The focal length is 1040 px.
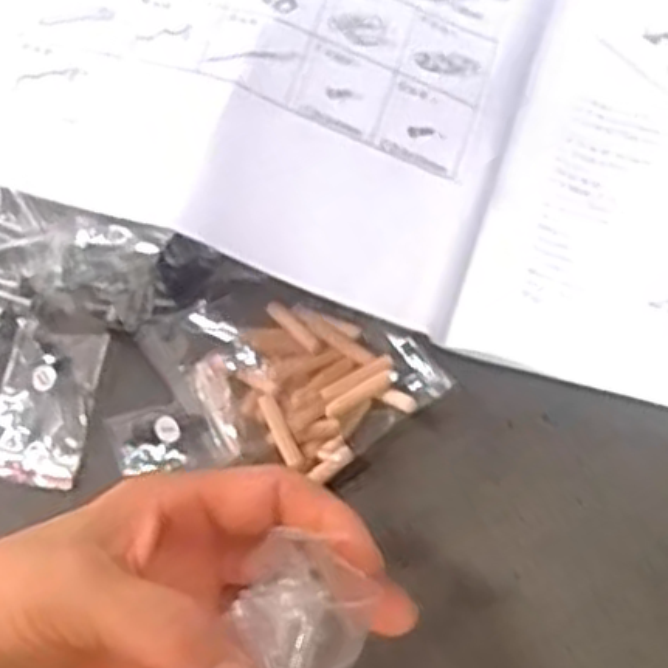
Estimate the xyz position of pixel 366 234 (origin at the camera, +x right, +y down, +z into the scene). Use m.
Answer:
(0.013, -0.037, 0.388)

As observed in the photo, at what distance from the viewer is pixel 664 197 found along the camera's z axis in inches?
16.23

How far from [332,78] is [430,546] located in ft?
0.59

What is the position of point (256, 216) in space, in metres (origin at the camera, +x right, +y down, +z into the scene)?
(-0.027, -0.042, 0.375)

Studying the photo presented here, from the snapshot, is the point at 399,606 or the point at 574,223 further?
the point at 574,223

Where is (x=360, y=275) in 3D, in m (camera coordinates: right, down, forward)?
(0.010, -0.022, 0.384)

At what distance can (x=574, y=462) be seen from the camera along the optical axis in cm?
38.3

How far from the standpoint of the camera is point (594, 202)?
1.350 feet

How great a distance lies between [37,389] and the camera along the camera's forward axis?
0.41 meters

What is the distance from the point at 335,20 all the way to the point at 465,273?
0.365 ft

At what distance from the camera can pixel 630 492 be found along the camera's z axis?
0.38 meters

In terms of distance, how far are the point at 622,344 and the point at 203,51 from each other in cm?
19.3

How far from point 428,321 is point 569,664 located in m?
0.13

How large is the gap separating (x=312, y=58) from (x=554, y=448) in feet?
0.57

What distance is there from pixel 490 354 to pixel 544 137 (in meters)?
0.10

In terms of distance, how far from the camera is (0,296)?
1.415 feet

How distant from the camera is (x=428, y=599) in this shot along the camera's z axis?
0.37 meters

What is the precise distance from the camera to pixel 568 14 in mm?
436

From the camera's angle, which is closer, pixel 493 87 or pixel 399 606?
pixel 399 606

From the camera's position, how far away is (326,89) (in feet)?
1.31
